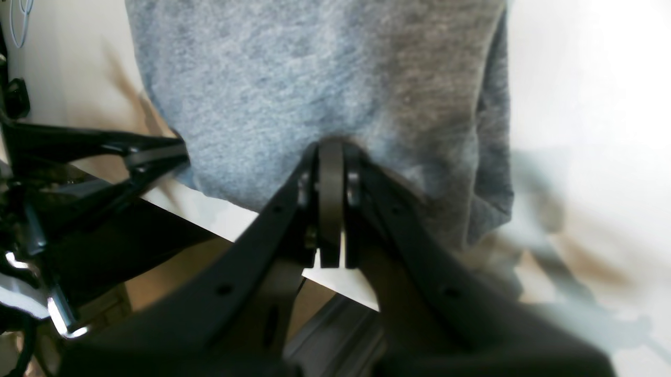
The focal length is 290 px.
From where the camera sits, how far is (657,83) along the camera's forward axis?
7.8 centimetres

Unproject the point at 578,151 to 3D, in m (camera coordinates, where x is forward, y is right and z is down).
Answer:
(0.093, 0.079, -0.012)

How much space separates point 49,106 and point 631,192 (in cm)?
56.4

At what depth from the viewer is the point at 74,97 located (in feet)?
1.044

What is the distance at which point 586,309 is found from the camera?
0.351 feet

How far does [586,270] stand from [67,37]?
1.431 ft

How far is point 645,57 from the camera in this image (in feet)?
0.256

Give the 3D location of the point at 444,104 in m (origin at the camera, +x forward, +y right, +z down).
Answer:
(0.101, 0.038, -0.030)

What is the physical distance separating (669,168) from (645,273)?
0.036m

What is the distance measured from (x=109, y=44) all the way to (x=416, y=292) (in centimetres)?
31.3

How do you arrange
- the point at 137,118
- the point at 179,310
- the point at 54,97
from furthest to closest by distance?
1. the point at 54,97
2. the point at 137,118
3. the point at 179,310

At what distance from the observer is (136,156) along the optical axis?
0.206 metres

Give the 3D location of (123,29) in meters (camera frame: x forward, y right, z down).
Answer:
(0.224, -0.168, -0.126)

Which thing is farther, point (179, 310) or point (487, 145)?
point (487, 145)

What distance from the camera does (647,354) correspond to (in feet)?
0.327

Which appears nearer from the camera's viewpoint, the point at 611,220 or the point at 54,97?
the point at 611,220

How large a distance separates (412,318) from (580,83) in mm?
88

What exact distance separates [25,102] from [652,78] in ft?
2.176

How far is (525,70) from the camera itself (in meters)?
0.095

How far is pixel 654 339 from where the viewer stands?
9.7 cm

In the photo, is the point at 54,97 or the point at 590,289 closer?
the point at 590,289

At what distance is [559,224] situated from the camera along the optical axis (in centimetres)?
10.3

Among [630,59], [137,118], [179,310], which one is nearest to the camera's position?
[179,310]
